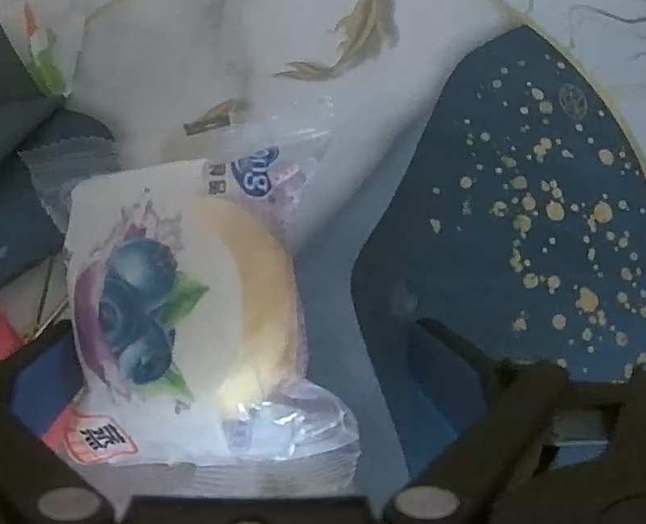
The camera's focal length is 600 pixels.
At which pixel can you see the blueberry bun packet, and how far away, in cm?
(x=181, y=308), 11.0 centimetres
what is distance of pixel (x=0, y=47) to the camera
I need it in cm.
14.9 centimetres
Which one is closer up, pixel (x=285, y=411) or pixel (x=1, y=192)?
Pixel (x=285, y=411)
